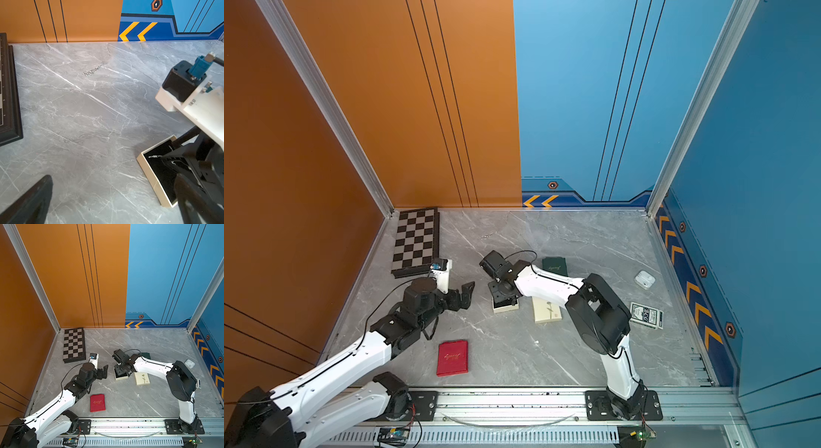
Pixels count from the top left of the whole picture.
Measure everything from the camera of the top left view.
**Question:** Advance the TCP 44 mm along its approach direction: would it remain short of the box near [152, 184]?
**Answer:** yes

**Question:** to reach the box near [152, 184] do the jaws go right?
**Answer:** yes

